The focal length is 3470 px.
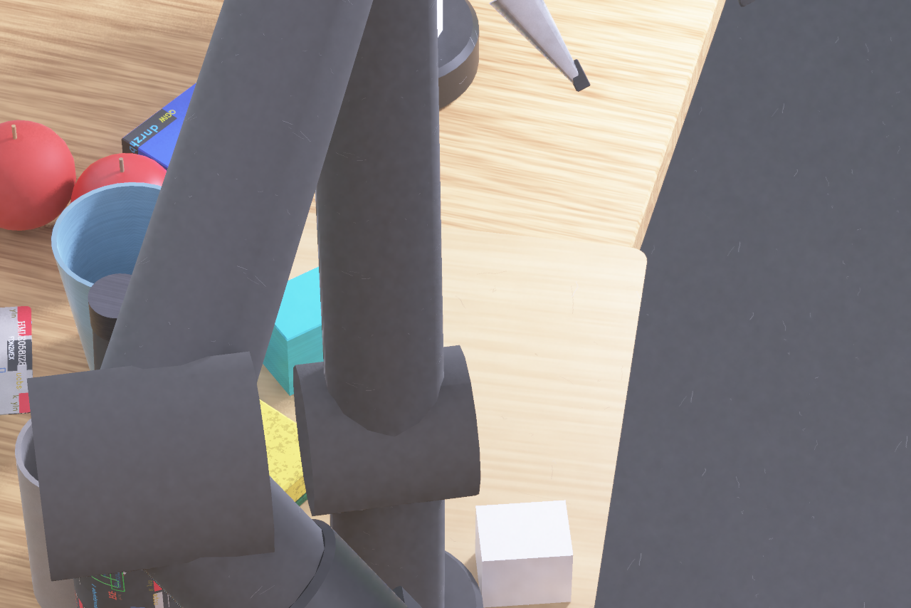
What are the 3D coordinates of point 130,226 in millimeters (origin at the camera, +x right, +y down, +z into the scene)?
(-190, -45, 2033)

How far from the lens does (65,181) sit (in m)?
2.104

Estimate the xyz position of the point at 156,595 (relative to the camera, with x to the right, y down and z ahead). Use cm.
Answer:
(-15.4, 15.0, 178.9)

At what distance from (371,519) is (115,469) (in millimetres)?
509

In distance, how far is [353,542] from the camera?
180.9cm

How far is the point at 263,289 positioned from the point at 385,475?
40.5 cm

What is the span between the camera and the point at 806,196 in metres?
3.432

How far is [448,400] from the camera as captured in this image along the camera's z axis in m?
1.749

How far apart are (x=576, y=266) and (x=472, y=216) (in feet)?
0.252

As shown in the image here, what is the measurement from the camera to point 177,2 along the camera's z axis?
2276mm

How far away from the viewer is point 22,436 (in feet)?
6.118

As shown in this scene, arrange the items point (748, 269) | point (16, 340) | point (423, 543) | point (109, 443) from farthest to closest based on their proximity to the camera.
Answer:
point (748, 269)
point (16, 340)
point (423, 543)
point (109, 443)

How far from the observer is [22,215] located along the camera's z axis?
2.097 metres

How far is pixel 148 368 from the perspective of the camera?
1.319 metres

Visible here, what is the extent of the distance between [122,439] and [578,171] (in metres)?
0.910

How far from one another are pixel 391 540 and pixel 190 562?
48.7cm

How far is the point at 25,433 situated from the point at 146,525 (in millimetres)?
584

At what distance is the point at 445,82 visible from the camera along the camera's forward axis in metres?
2.188

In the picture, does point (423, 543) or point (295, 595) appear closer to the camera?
point (295, 595)

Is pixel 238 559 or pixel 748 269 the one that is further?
pixel 748 269

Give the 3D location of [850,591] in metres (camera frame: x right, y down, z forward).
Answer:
(0.352, 0.256, 3.089)

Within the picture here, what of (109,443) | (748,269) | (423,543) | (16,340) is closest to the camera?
(109,443)

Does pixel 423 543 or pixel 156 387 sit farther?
pixel 423 543
